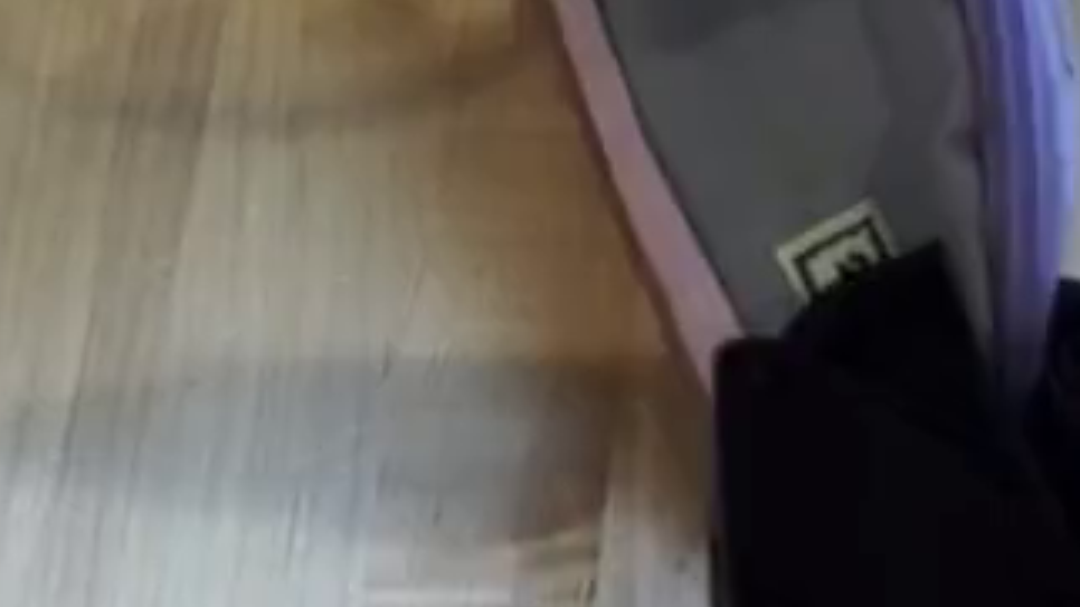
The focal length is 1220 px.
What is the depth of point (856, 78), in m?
0.195
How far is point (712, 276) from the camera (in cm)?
20.7
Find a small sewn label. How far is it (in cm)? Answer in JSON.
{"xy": [850, 229], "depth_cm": 19.7}
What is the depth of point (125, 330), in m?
0.243
